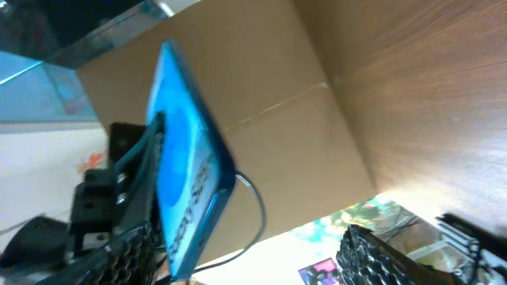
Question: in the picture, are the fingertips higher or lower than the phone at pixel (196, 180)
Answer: lower

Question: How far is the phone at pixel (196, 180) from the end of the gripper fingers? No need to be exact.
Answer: 3 cm

